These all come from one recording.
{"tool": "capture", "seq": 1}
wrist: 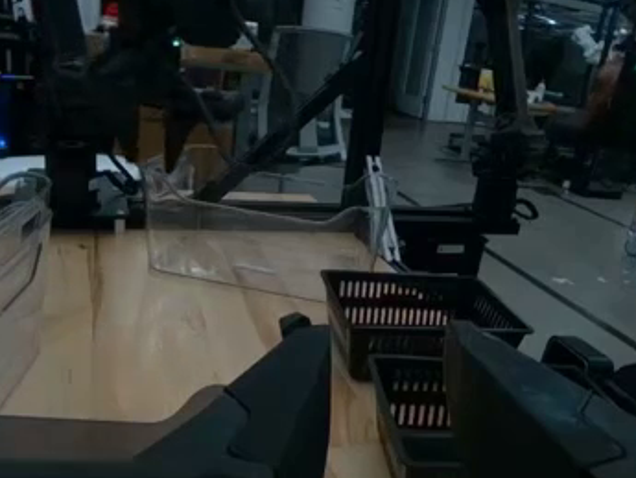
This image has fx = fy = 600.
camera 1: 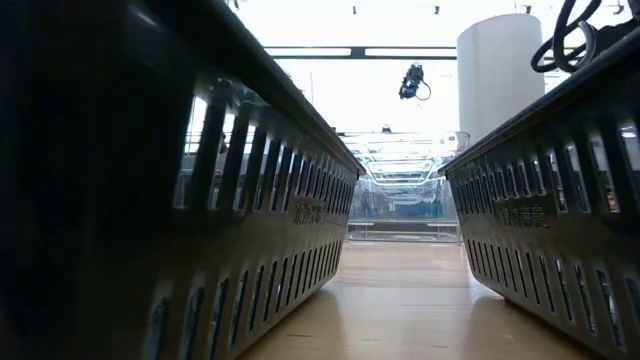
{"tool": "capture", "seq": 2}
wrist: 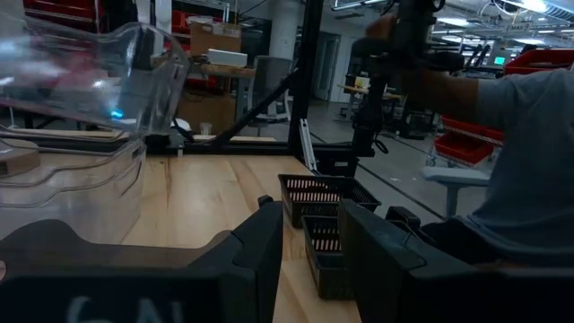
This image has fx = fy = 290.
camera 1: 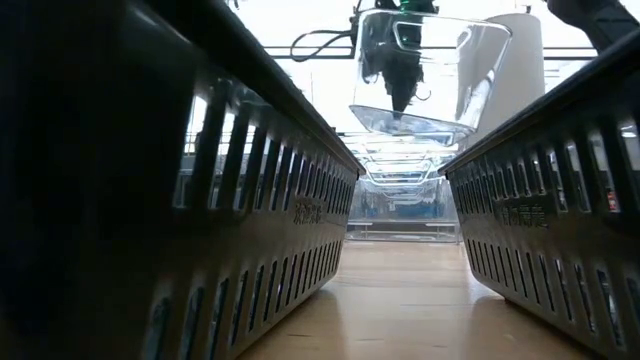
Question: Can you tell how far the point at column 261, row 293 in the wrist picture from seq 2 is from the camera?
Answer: 6.5 cm.

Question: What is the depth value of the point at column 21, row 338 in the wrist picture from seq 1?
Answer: 40.6 cm.

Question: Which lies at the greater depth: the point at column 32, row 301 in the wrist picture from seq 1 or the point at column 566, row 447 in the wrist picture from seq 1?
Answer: The point at column 32, row 301 in the wrist picture from seq 1.

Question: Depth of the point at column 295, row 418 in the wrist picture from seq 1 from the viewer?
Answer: 6.8 cm.

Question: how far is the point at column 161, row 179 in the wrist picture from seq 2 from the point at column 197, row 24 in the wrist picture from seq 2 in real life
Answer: 189.8 cm.

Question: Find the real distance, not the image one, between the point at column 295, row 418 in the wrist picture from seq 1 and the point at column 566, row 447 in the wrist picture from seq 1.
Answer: 3.0 cm.

